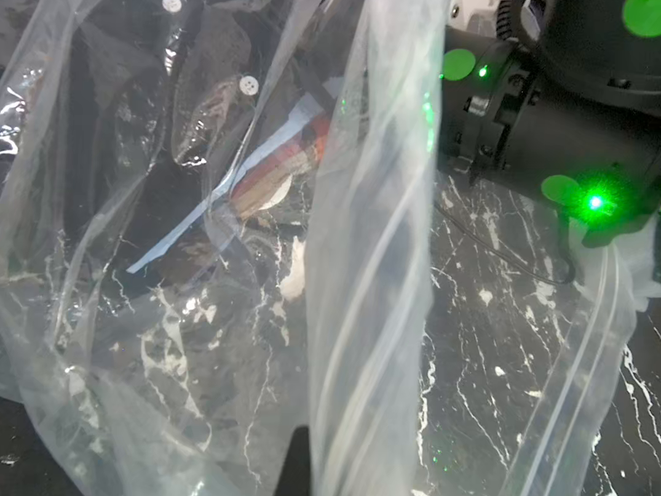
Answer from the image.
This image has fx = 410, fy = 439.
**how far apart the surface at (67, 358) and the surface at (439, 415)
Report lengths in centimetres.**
23.1

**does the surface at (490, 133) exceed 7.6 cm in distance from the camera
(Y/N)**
Y.

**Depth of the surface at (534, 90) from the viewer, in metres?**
0.159

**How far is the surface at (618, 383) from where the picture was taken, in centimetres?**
33.9

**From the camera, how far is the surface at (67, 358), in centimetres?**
23.0

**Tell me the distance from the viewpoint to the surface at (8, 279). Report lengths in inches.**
9.1

